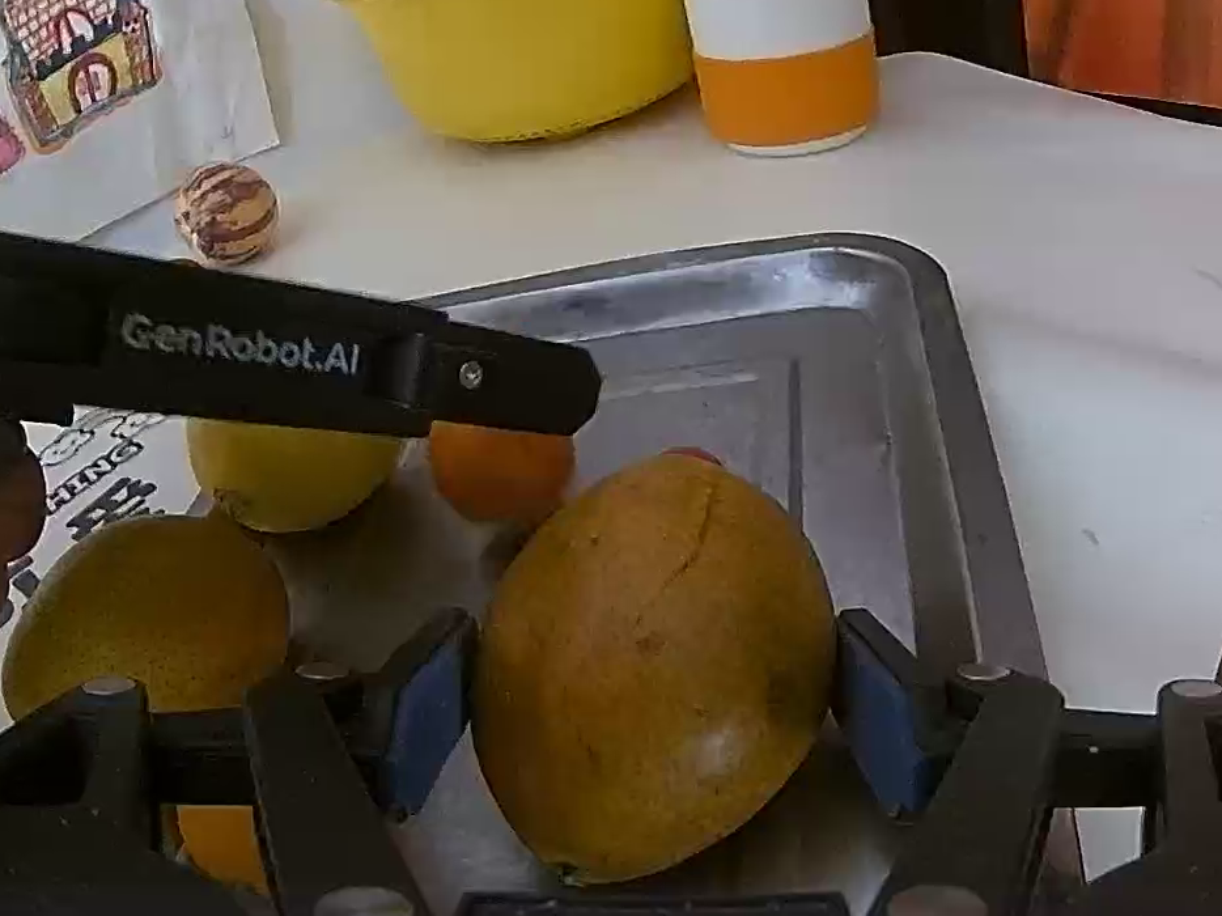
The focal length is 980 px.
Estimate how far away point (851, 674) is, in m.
0.120
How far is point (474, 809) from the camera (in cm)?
16.0
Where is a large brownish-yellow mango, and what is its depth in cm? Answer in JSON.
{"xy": [652, 677], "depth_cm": 11.2}
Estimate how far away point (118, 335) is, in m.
0.102
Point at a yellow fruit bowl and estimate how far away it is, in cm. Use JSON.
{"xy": [558, 38], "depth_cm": 42.0}
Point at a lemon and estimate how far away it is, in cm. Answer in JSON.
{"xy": [281, 482], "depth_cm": 22.2}
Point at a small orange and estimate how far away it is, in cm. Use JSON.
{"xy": [492, 475], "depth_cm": 22.2}
